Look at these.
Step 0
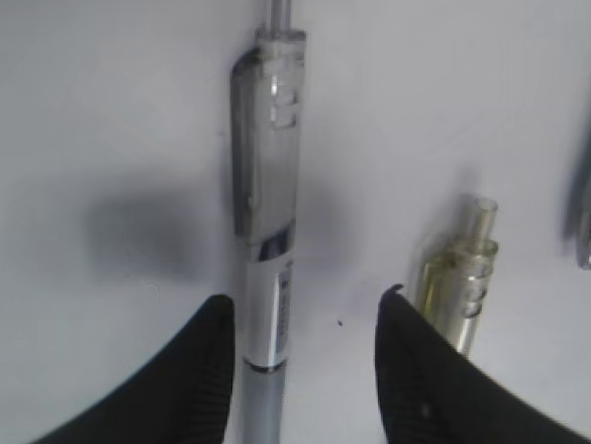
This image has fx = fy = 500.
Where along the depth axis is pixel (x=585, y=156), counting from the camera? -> 12.3 cm or so.
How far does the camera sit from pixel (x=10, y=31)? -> It's roughly 9.9 cm from the lens.
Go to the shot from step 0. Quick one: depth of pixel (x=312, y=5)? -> 10.2 cm or so.
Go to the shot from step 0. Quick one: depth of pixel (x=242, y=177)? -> Roughly 10.9 cm.
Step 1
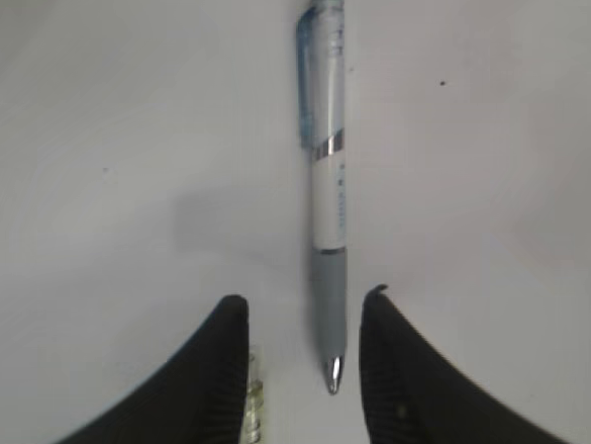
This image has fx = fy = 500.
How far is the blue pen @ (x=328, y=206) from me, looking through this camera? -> That's 17.1 cm.
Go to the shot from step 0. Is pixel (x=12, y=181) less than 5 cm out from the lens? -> No.
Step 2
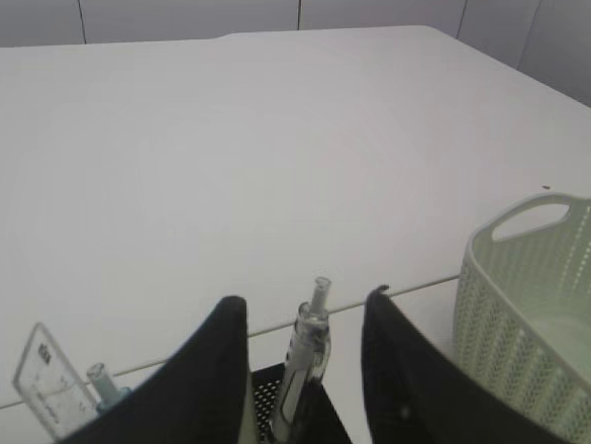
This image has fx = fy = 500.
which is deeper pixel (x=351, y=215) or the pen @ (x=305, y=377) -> Pixel (x=351, y=215) is the more distant one.
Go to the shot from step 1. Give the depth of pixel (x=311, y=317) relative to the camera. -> It's about 18.3 cm away.
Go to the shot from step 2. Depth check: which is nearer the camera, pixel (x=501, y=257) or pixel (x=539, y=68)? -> That's pixel (x=501, y=257).
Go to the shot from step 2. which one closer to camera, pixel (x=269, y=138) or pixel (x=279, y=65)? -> That would be pixel (x=269, y=138).
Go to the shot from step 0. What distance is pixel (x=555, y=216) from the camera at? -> That's 13.0 cm.
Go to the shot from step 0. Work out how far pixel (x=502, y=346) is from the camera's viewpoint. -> 14.8 cm from the camera.
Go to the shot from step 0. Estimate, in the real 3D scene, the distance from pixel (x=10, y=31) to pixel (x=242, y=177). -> Looks like 5.4 cm.
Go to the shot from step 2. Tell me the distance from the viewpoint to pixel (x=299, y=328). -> Estimated at 16.2 cm.
